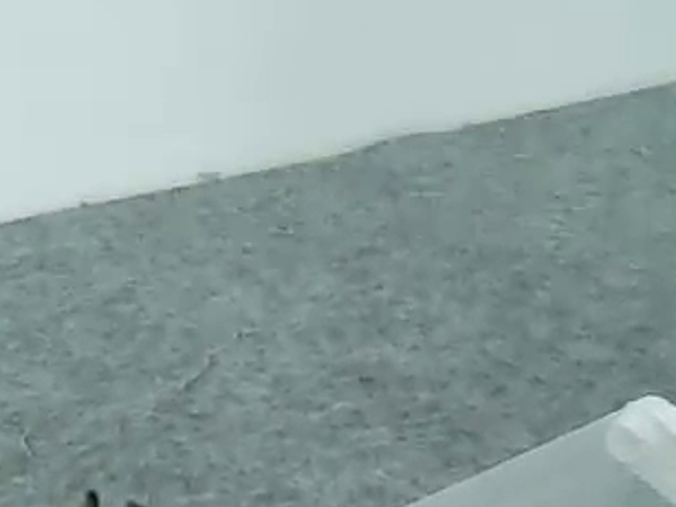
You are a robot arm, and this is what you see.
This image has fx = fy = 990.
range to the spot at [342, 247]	47.4 cm
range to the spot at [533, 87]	61.0 cm
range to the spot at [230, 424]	38.4 cm
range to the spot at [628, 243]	48.3 cm
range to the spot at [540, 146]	55.6 cm
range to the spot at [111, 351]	41.4 cm
